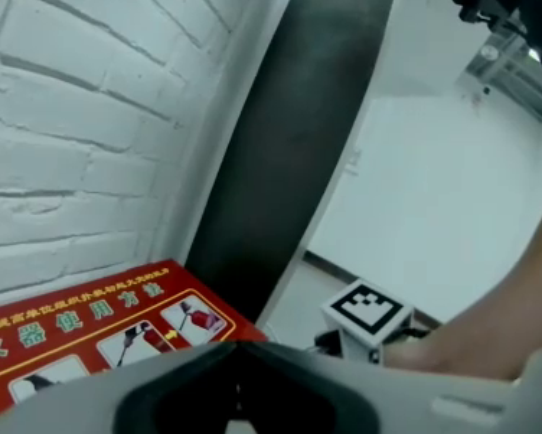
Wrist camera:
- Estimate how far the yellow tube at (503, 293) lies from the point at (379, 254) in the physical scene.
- No yellow tube in this image.
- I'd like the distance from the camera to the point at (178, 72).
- Approximately 10.3 inches.
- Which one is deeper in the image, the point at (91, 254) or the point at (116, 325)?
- The point at (91, 254).
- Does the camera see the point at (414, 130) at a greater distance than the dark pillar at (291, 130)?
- Yes.
